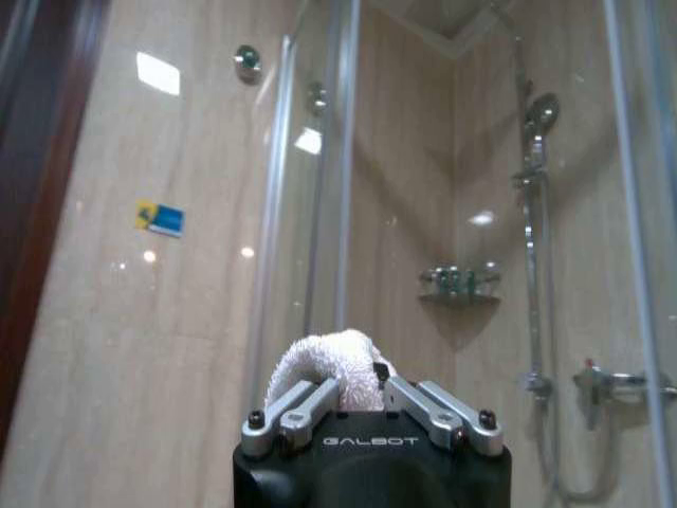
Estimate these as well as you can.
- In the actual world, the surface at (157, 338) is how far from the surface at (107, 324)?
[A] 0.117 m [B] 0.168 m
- [A] 0.117 m
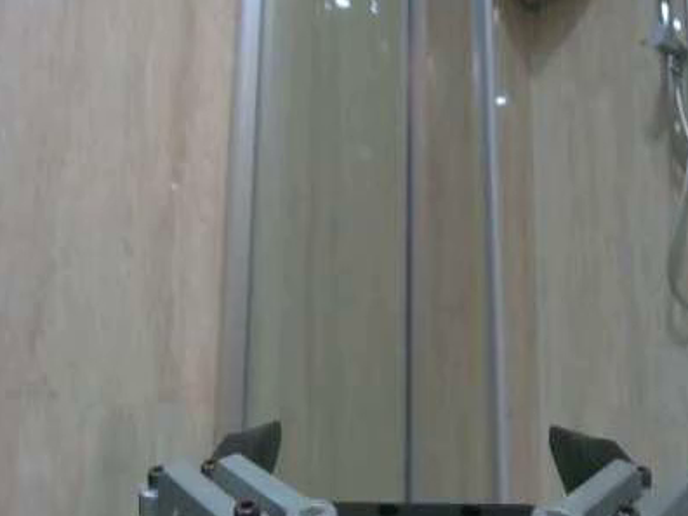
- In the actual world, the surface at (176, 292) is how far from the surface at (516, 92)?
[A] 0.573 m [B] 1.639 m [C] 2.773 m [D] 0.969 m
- [D] 0.969 m
